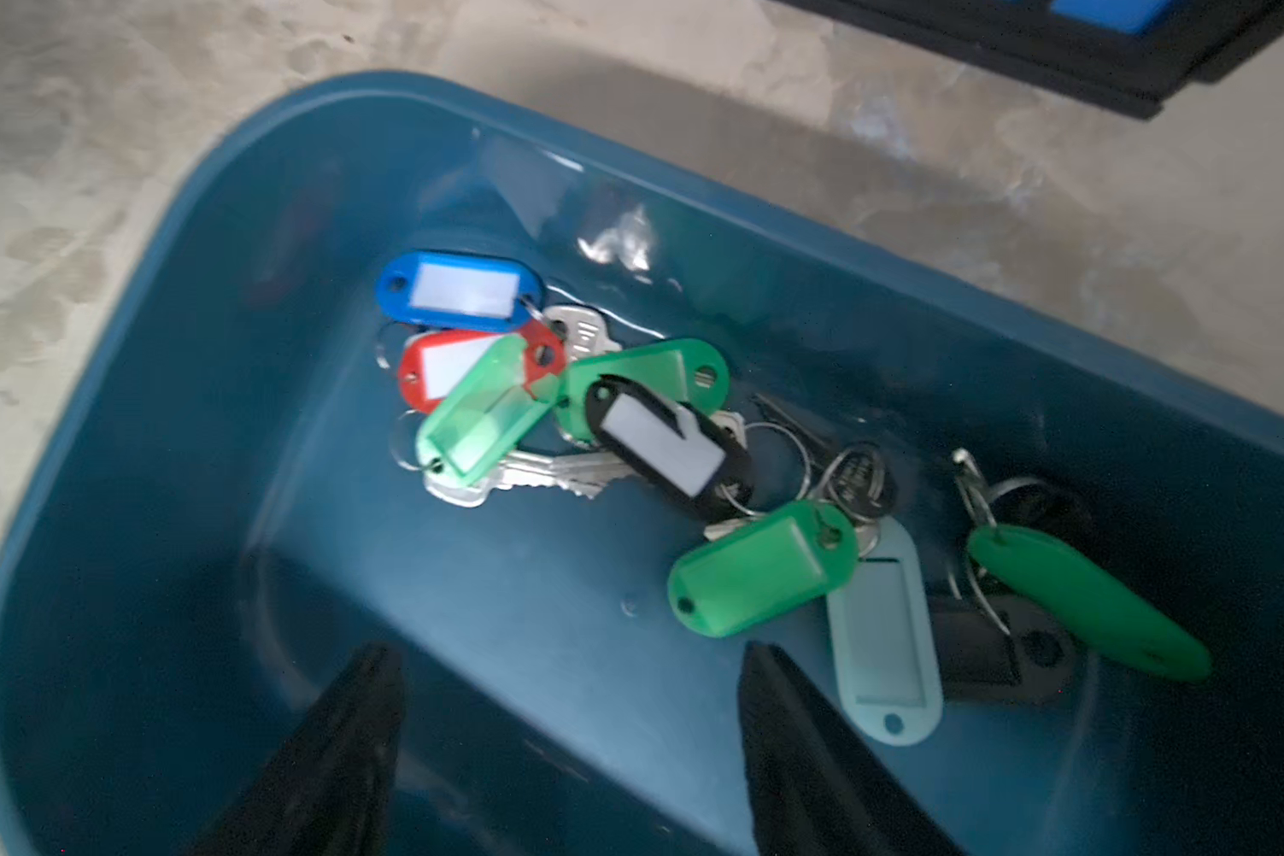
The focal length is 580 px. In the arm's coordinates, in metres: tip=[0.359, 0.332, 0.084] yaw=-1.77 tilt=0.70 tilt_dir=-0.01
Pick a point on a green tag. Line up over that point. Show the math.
Green tag: at (781, 560)
Spot straight below the gripper: (608, 607)
Offset right in the image: about 0.044 m
Offset up in the image: about 0.014 m
Image right, in the arm's axes = (cos(yaw), sin(yaw)) = (cos(-1.77), sin(-1.77)) = (-0.198, -0.980)
Image up, in the arm's axes = (-sin(yaw), cos(yaw)) = (0.980, -0.198)
Move = offset right * image right + offset up * image up = 0.044 * (-0.198, -0.980) + 0.014 * (0.980, -0.198) = (0.005, -0.046) m
New position = tip + move = (0.359, 0.332) + (0.005, -0.046) = (0.364, 0.286) m
Length of the move = sqrt(0.005^2 + (-0.046)^2) = 0.046 m
Lined up already (within 0.02 m)? 0.046 >= 0.02, so no
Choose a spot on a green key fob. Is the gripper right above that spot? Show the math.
Green key fob: at (490, 411)
Spot straight below the gripper: (608, 607)
Offset right in the image: about -0.033 m
Offset up in the image: about 0.049 m
Image right, in the arm's axes = (cos(yaw), sin(yaw)) = (cos(-1.77), sin(-1.77)) = (-0.198, -0.980)
Image up, in the arm's axes = (-sin(yaw), cos(yaw)) = (0.980, -0.198)
Move = offset right * image right + offset up * image up = -0.033 * (-0.198, -0.980) + 0.049 * (0.980, -0.198) = (0.055, 0.023) m
New position = tip + move = (0.359, 0.332) + (0.055, 0.023) = (0.414, 0.355) m
Length of the move = sqrt(0.055^2 + 0.023^2) = 0.060 m
Lined up (within 0.02 m)? 0.060 >= 0.02, so no
